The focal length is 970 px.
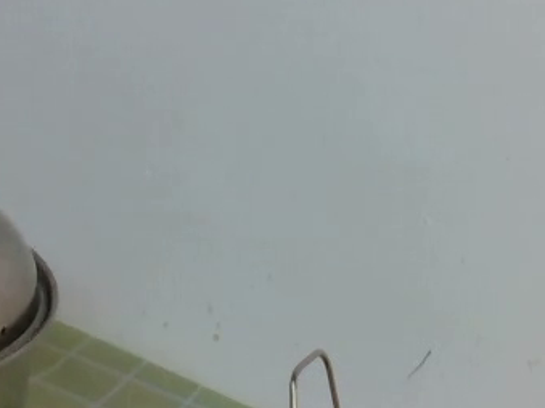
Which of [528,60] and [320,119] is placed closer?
[528,60]

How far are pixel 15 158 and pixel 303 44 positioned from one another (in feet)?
0.838

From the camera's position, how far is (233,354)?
27.36 inches

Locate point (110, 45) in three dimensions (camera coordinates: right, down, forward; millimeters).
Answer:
(-108, -105, 672)

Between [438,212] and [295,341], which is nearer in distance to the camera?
[438,212]

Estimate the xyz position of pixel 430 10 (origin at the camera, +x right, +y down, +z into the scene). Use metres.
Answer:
(0.090, -0.110, 0.563)

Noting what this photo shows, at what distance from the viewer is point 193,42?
0.641m

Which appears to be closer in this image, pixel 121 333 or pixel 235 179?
pixel 235 179

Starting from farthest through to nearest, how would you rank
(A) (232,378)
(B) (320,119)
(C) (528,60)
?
1. (A) (232,378)
2. (B) (320,119)
3. (C) (528,60)

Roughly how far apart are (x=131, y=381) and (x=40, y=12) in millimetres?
262

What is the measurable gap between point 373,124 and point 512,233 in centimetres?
10.7

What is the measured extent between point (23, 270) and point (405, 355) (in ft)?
0.848

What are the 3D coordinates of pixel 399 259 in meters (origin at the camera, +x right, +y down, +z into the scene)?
(0.080, 0.035, 0.614)

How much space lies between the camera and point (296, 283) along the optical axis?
0.655 meters

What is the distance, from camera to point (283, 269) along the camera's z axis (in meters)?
0.656

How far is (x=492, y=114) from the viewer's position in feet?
1.843

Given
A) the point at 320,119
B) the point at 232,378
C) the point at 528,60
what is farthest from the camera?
the point at 232,378

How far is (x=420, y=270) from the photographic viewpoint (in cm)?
60.9

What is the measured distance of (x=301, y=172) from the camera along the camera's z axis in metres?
0.630

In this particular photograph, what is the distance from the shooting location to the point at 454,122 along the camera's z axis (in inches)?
22.60

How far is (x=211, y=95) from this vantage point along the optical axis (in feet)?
2.121

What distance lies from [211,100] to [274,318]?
154 mm

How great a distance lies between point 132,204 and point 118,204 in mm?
13
